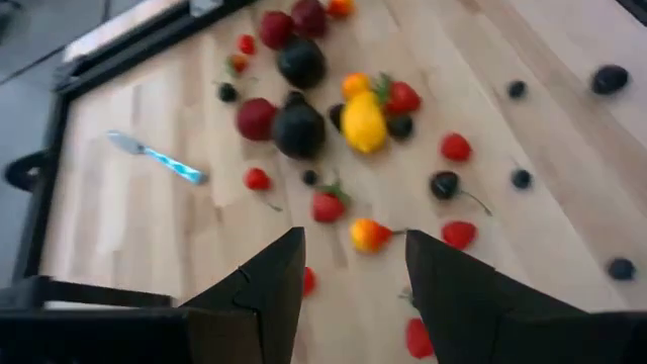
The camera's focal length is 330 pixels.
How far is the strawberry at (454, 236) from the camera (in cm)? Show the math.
Actual span: about 2.5 cm
Opposite edges: (442, 236), (475, 236)
Span in pixels = 475 - 442 = 33 px
Distance from the camera = focal length * actual span / span in pixels = 330 * 2.5 / 33 = 25.0 cm
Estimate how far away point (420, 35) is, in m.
0.362
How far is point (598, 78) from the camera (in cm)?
26.4
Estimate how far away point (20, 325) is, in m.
0.035
